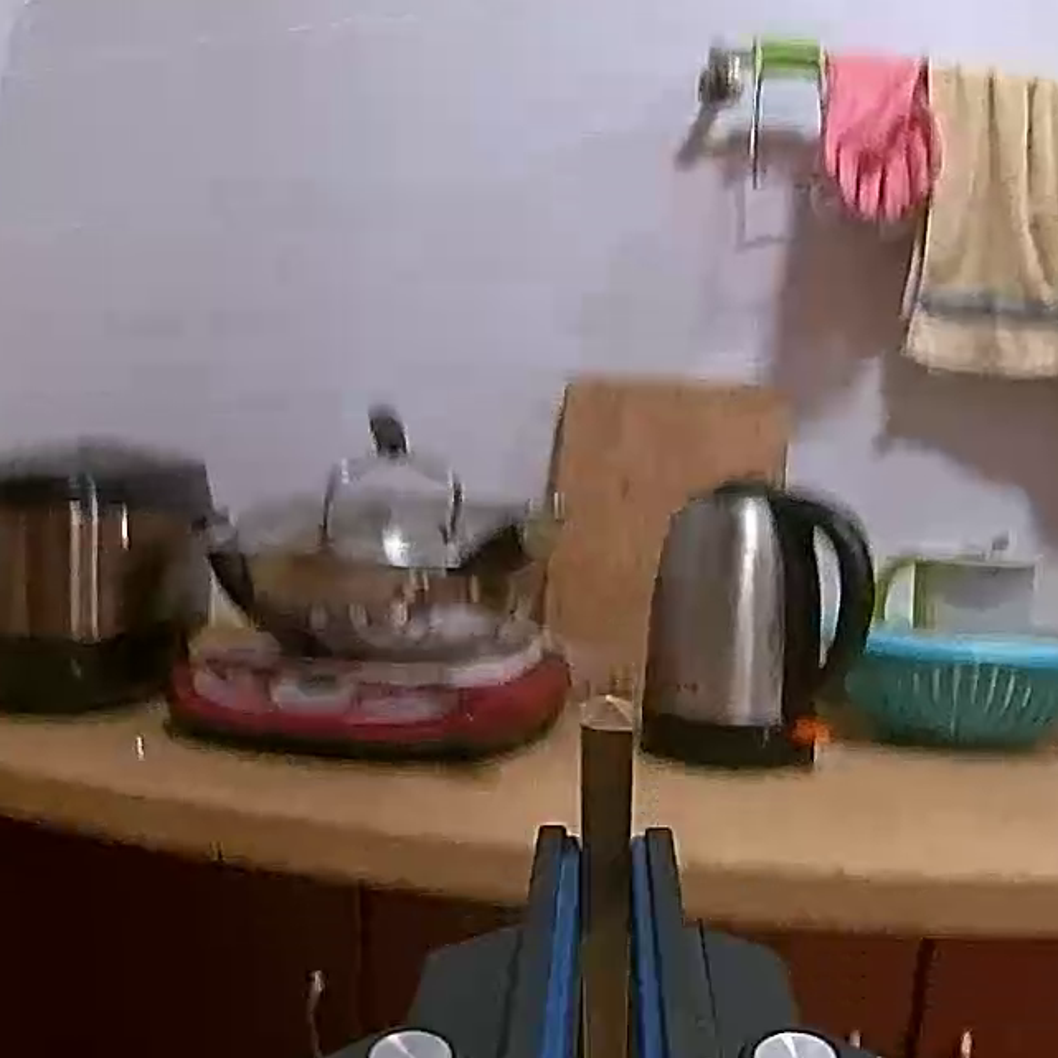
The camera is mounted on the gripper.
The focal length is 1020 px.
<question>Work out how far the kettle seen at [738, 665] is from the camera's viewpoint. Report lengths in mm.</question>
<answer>about 794mm</answer>
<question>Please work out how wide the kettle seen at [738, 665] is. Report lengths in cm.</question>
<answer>about 17.5cm</answer>
